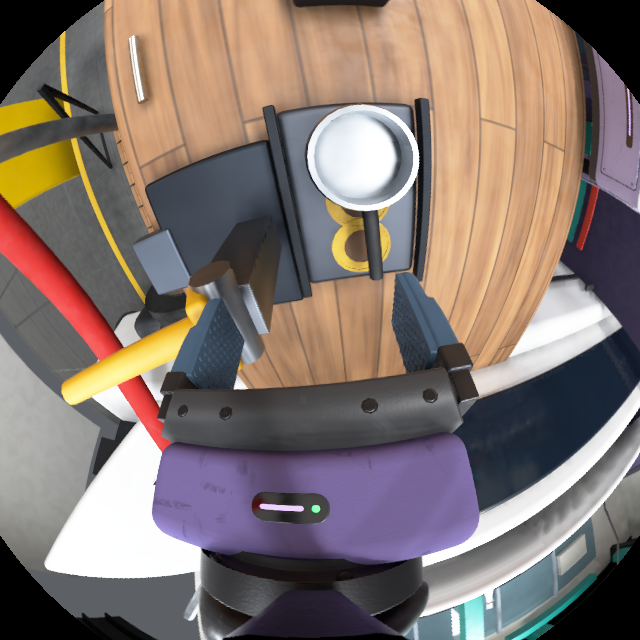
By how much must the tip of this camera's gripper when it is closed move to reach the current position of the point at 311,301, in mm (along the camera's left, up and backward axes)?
(9, 26, -261)

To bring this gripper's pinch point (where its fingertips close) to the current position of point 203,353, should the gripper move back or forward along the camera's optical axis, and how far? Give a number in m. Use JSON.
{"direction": "back", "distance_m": 0.034}

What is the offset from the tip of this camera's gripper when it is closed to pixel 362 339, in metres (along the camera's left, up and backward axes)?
(-0.092, -0.045, -0.337)

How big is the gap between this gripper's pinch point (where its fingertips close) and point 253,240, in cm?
11.8

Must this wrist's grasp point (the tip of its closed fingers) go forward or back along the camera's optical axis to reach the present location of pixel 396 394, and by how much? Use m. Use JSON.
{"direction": "back", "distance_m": 0.070}

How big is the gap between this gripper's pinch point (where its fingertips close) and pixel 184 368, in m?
0.074

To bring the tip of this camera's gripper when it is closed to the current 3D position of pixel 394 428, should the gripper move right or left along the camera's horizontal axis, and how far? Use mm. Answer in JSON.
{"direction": "right", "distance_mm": 25}

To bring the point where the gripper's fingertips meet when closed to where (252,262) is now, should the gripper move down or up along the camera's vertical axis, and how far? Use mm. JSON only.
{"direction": "up", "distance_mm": 39}

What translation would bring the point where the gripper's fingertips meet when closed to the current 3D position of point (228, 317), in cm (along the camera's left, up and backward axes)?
(4.8, -0.4, 0.3)

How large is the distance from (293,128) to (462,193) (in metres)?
0.254

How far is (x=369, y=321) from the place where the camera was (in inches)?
17.10

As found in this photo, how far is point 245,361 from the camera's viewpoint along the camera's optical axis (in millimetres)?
181

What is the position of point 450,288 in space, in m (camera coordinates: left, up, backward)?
(-0.247, 0.060, -0.390)

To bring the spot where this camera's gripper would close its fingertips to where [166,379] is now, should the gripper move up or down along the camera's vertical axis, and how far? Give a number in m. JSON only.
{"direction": "down", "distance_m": 0.031}

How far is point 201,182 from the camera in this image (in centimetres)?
22.0

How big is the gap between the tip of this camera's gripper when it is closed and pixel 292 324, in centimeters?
29.8

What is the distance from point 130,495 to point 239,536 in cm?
107.7

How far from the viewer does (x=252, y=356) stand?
7.10 inches

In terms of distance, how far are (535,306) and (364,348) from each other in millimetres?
509

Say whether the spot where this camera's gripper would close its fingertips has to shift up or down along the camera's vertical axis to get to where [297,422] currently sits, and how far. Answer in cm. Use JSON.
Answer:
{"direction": "down", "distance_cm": 3.4}
